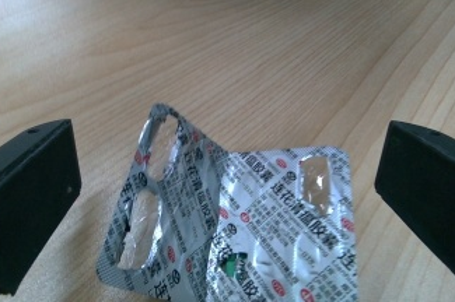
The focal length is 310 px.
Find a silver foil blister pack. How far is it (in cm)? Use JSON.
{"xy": [230, 231], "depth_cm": 10.4}
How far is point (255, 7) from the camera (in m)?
0.182
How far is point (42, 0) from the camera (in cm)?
16.2
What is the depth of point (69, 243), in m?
0.104
